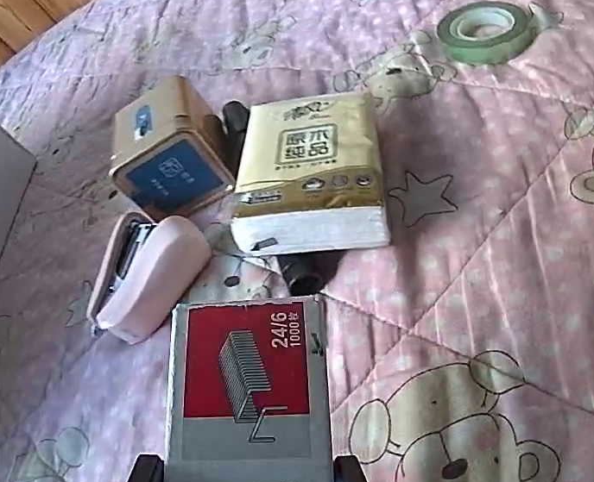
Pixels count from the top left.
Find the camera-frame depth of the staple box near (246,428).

roughly 0.11 m

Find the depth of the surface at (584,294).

roughly 0.15 m

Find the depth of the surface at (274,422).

roughly 0.11 m

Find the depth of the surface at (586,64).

roughly 0.21 m

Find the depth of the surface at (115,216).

roughly 0.29 m

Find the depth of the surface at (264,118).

roughly 0.22 m

